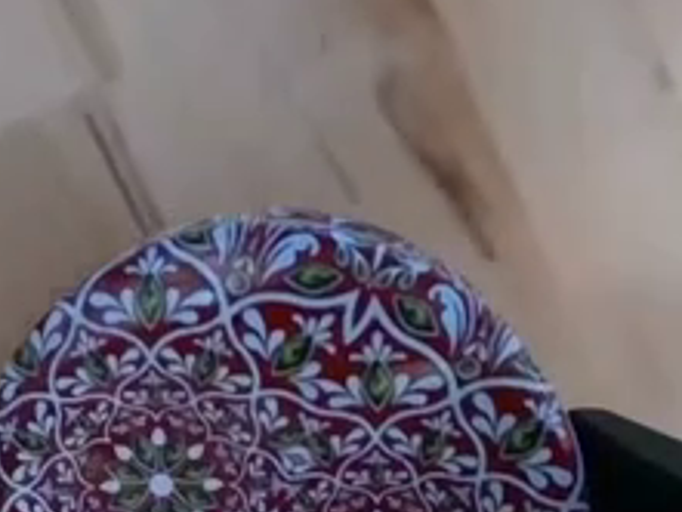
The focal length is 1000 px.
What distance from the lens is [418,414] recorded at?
96mm

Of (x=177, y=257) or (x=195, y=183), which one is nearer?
(x=177, y=257)

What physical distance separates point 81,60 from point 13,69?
0.011 metres

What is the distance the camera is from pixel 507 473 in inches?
3.83

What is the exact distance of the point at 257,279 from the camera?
95 millimetres

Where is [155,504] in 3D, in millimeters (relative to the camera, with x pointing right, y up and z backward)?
(-18, -24, -95)

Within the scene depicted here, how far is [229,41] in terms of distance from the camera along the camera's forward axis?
0.147 metres

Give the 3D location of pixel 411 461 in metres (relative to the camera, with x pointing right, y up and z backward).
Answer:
(0.006, -0.019, -0.097)

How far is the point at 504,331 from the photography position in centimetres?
9.8

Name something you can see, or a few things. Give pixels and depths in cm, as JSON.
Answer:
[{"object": "red-patterned holder", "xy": [273, 488], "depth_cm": 9.6}]

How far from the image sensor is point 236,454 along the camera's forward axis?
0.312ft

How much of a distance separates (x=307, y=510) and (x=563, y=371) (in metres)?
0.063

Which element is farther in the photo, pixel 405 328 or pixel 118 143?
pixel 118 143

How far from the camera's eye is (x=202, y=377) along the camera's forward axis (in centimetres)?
9.4

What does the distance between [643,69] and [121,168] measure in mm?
75

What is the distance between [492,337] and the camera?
0.097 meters

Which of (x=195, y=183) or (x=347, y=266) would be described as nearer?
(x=347, y=266)

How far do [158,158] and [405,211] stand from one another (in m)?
0.037
